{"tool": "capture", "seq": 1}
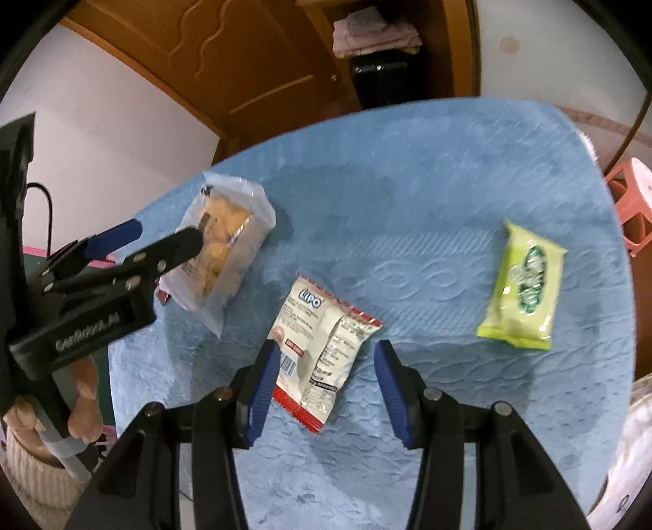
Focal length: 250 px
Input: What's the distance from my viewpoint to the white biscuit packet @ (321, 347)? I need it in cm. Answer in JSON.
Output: {"answer_cm": 13.8}
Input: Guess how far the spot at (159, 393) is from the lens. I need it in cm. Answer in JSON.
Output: {"answer_cm": 21.9}
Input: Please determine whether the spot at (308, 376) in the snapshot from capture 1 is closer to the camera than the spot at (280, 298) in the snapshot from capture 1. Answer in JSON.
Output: {"answer": true}
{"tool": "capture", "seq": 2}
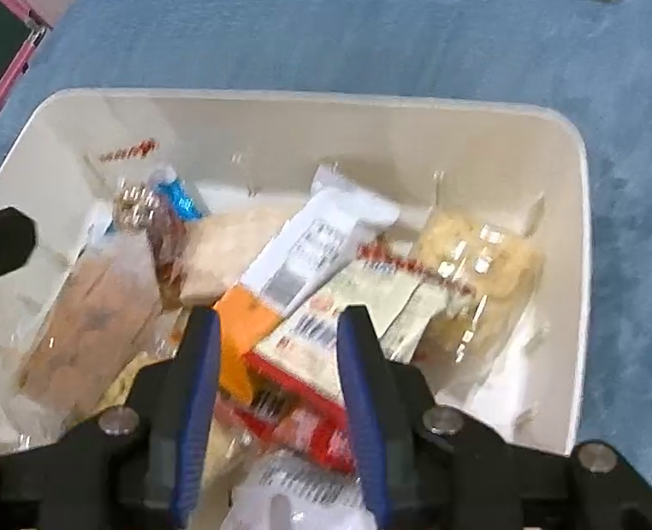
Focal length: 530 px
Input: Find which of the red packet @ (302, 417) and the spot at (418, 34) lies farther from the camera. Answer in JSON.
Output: {"answer": "spot at (418, 34)"}
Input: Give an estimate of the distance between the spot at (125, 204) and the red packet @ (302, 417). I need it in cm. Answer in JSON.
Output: {"answer_cm": 14.6}
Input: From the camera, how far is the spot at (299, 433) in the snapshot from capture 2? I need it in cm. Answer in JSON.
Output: {"answer_cm": 20.1}
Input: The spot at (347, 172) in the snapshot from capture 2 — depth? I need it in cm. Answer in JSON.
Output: {"answer_cm": 28.5}
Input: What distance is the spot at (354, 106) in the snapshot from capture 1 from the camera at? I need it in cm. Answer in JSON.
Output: {"answer_cm": 102.2}
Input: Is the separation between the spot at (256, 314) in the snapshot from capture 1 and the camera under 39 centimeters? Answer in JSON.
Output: {"answer": true}
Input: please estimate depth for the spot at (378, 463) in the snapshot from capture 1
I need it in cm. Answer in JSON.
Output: {"answer_cm": 12.5}
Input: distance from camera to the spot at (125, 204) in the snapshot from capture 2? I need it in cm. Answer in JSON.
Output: {"answer_cm": 26.3}
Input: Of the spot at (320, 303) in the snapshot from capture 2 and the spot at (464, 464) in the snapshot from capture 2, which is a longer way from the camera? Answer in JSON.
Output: {"answer": "spot at (320, 303) in the snapshot from capture 2"}
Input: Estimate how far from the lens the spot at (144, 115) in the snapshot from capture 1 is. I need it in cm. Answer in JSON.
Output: {"answer_cm": 75.9}
